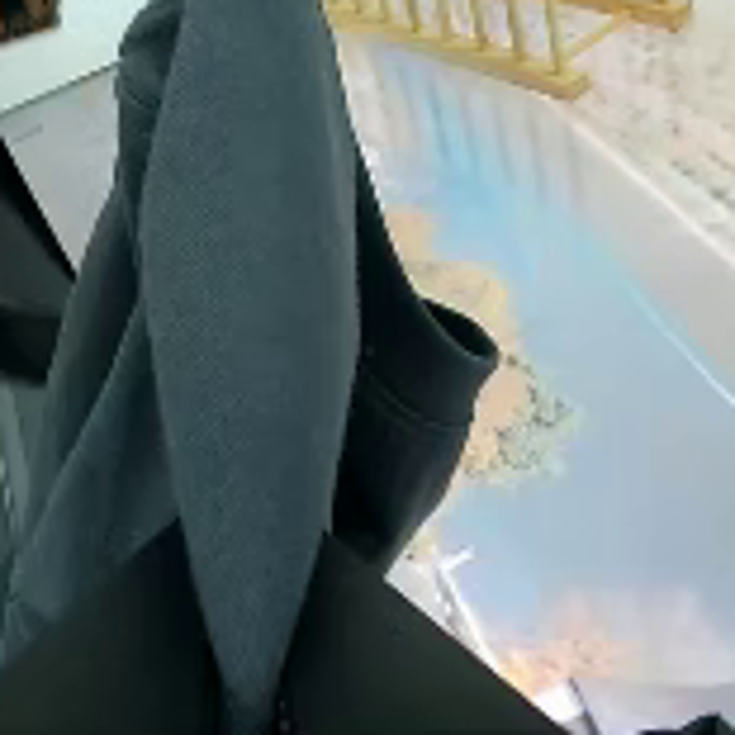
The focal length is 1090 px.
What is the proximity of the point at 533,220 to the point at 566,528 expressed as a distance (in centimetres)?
25.2

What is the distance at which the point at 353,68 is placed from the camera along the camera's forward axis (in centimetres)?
93.8

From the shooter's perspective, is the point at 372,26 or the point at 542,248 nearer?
the point at 542,248

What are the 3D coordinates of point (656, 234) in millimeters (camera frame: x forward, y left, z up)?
(666, -168, 78)

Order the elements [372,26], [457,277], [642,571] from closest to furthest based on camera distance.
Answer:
[642,571]
[457,277]
[372,26]

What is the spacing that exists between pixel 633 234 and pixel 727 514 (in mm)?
221

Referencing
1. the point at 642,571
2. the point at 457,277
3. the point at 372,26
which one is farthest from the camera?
the point at 372,26

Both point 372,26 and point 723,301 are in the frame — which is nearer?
point 723,301

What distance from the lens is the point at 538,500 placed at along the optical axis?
20.95 inches

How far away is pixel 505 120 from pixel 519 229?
0.467 feet

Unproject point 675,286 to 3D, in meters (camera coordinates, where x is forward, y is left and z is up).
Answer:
(0.628, -0.169, 0.044)

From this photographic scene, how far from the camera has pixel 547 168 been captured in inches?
29.35

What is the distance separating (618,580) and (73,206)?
1.848 ft

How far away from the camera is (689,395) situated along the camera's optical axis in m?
0.56

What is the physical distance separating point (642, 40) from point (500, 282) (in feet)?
0.96

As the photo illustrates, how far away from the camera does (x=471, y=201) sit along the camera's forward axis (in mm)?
738

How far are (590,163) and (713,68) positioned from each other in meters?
0.13

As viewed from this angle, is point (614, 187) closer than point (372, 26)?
Yes

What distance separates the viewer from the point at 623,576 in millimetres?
492

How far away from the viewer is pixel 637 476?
0.53m

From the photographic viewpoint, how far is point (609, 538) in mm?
509

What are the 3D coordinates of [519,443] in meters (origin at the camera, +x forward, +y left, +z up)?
(0.562, -0.076, -0.039)

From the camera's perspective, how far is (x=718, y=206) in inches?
26.51
